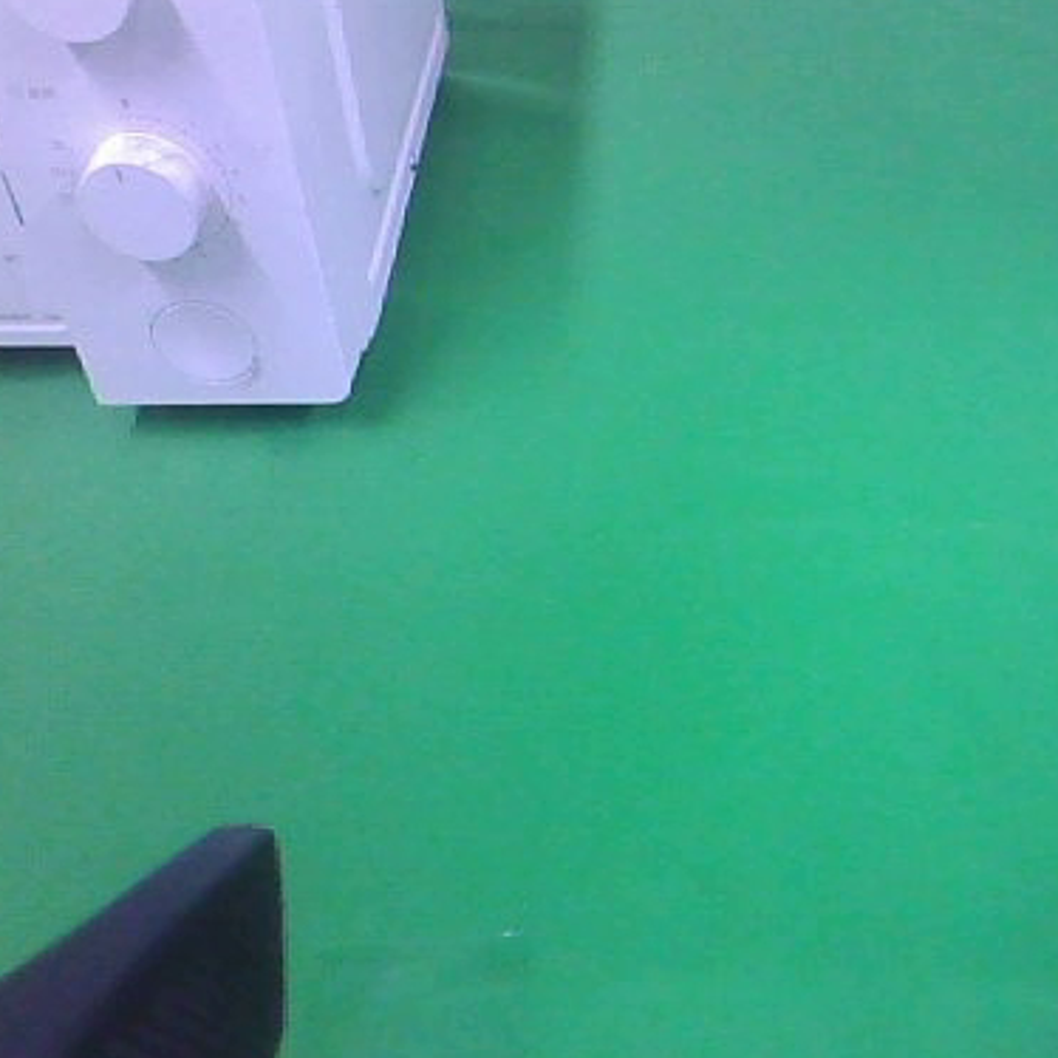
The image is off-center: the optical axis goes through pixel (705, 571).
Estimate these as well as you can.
> Determine the vector, in inches, from the camera's origin to the round button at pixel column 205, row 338, with components along x right, y up, z forward.
(-6.7, 3.1, 19.1)
